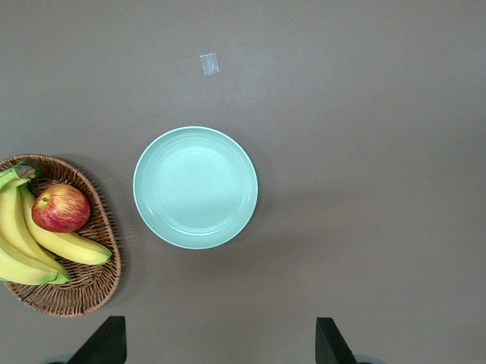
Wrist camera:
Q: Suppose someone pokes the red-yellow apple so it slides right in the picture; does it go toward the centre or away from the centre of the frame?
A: toward the centre
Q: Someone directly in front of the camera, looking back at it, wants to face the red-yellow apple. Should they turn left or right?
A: right
